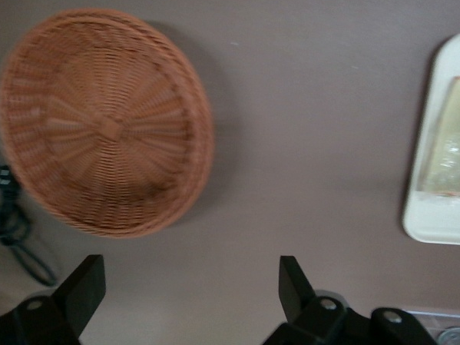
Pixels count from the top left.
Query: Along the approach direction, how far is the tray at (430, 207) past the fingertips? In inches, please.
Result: approx. 8.8 inches
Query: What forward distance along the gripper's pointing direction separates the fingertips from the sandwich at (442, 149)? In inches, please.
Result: approx. 8.4 inches
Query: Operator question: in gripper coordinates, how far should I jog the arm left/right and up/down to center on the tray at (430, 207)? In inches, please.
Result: 11.7 inches right and 1.7 inches down
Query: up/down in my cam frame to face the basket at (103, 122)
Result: up
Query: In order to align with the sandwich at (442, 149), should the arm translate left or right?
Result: right
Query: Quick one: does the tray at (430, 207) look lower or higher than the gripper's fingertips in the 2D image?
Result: higher
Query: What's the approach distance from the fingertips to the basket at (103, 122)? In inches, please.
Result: approx. 10.5 inches
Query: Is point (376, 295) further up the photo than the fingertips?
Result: no
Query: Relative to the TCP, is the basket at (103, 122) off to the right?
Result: no
